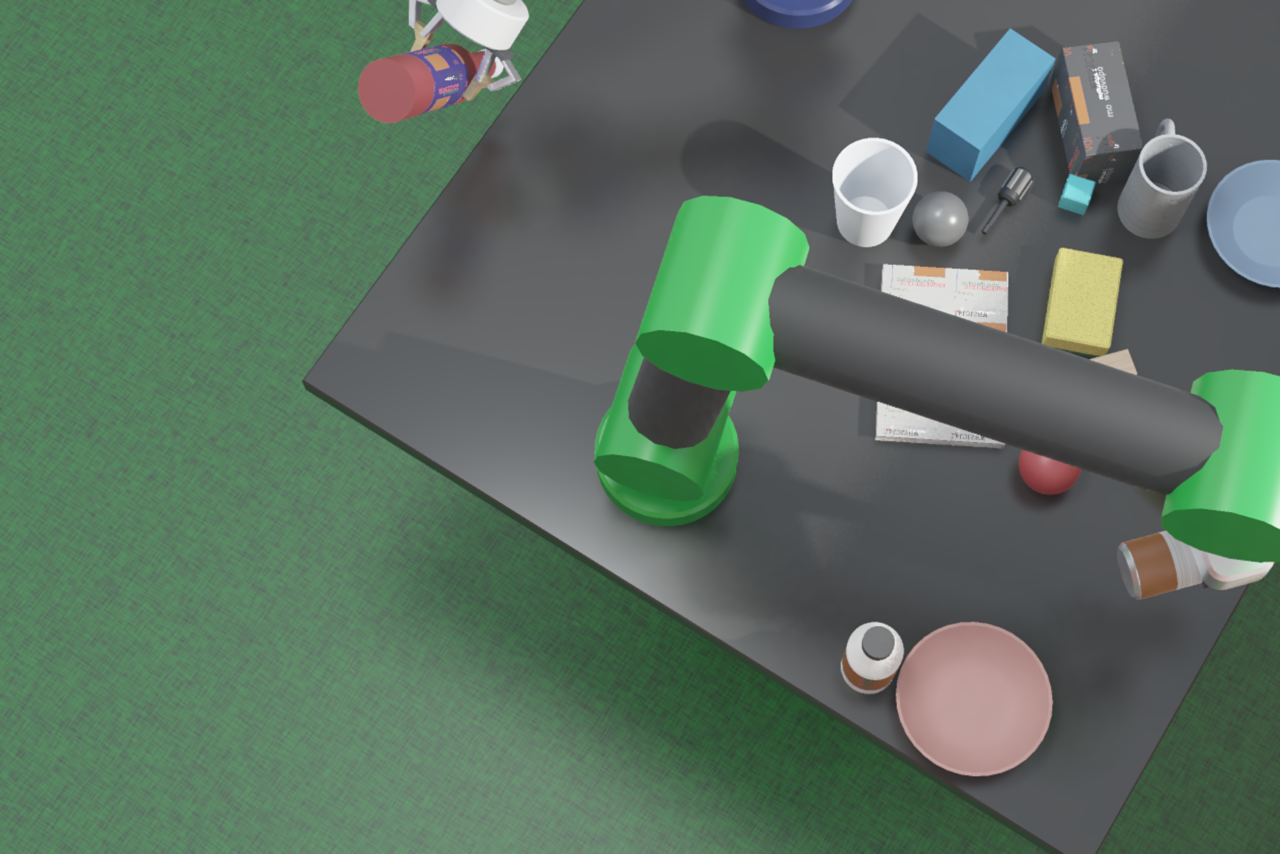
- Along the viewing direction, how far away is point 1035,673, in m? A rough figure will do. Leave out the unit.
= 2.0
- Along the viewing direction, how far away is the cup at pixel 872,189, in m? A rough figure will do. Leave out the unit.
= 2.1
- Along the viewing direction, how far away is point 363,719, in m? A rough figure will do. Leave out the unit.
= 2.8
